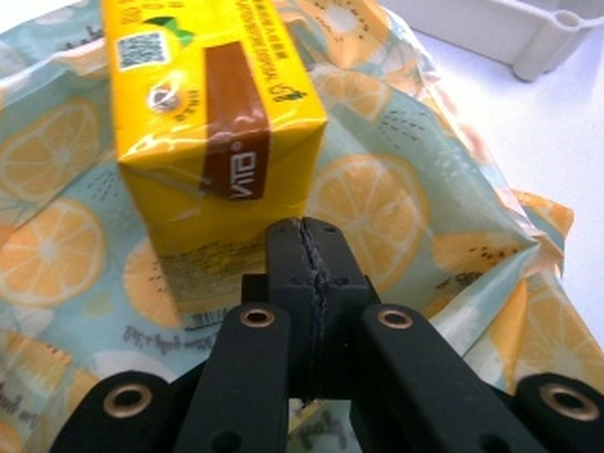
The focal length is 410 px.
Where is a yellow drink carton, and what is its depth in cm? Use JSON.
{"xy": [221, 116], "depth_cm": 7.6}
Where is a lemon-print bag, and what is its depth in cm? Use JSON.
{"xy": [17, 308], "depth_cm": 16.2}
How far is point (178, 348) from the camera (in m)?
0.159
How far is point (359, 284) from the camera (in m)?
0.078
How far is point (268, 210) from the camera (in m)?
0.086
